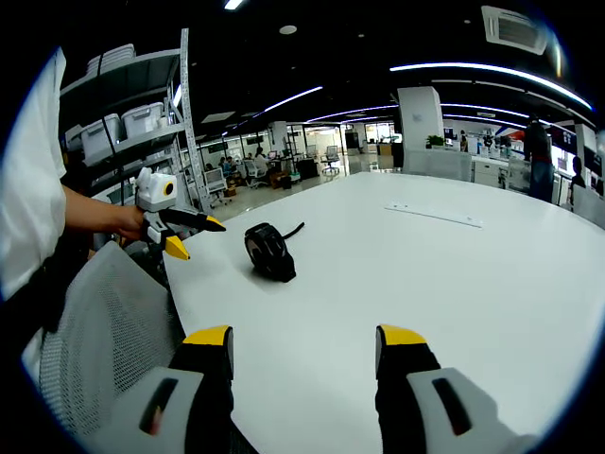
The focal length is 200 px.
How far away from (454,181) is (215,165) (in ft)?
17.562

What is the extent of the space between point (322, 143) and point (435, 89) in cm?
364.7

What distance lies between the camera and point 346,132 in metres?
4.841

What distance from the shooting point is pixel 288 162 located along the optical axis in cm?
467.4

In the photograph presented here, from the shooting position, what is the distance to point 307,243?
1.410 ft

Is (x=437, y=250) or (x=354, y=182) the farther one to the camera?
(x=354, y=182)

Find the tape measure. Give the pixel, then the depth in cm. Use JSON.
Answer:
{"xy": [269, 250], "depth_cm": 30.9}

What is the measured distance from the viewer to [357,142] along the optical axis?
190.49 inches

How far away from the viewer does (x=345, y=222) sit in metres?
0.503

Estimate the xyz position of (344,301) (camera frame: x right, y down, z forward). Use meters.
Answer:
(0.053, 0.090, 0.258)

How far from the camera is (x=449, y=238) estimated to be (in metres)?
0.345

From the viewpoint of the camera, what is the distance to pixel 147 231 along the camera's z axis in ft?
0.930

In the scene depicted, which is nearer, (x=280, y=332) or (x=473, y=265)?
(x=280, y=332)

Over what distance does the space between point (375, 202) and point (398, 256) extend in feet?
1.070

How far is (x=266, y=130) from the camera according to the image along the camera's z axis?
4.996 meters

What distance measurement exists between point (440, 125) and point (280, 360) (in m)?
5.497

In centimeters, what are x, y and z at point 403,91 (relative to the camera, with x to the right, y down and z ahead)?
(246.1, -361.7, 364.3)

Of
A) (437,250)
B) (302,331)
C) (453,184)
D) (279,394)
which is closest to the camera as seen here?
(279,394)
